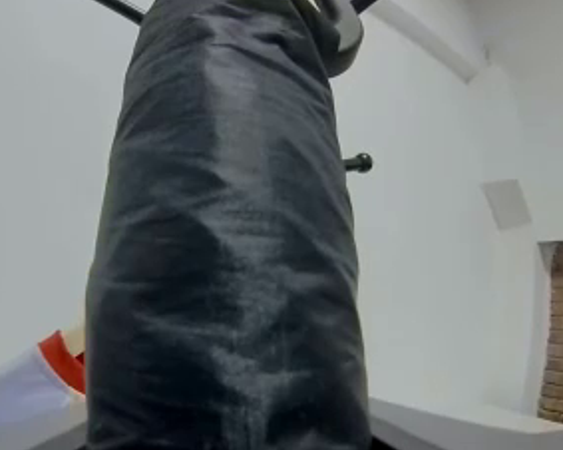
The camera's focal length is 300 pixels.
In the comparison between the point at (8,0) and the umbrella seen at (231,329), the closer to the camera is the umbrella seen at (231,329).
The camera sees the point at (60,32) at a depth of 45.2 cm.
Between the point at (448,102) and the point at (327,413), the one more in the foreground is the point at (327,413).
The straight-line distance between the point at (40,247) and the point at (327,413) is 52.2 cm.
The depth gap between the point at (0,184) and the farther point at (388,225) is 46.7 cm.
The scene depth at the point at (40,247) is 39.3 cm.
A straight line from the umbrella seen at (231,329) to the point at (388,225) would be 84.5 cm long.
